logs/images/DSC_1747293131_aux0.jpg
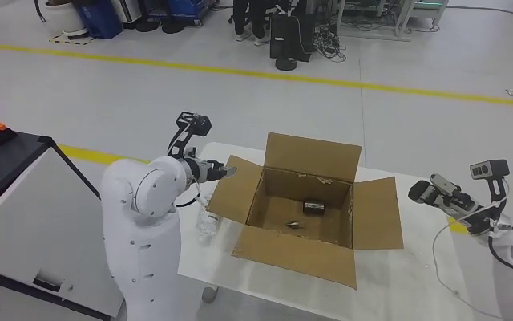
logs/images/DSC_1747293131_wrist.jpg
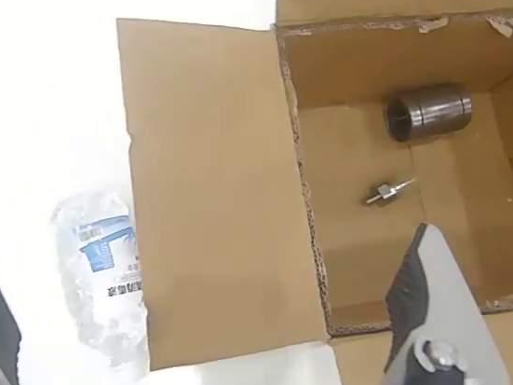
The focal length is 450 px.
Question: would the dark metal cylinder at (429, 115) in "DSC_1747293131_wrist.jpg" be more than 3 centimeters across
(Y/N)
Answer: Y

